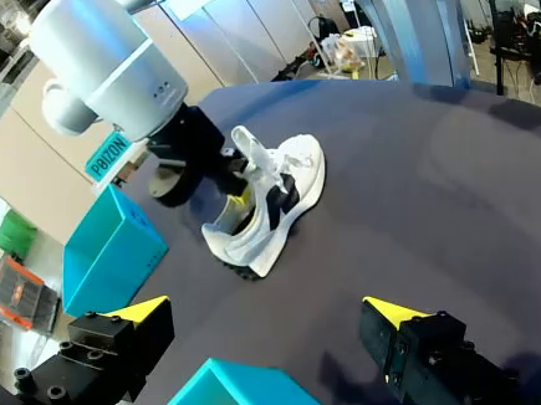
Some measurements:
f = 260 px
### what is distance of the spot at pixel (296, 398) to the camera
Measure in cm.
23.9 cm

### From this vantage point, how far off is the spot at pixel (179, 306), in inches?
18.7 in

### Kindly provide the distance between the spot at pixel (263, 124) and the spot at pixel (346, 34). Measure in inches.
87.5 in

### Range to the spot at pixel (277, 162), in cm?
43.6 cm

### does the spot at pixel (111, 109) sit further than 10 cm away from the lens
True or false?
true

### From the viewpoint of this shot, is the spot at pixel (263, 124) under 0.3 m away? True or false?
false

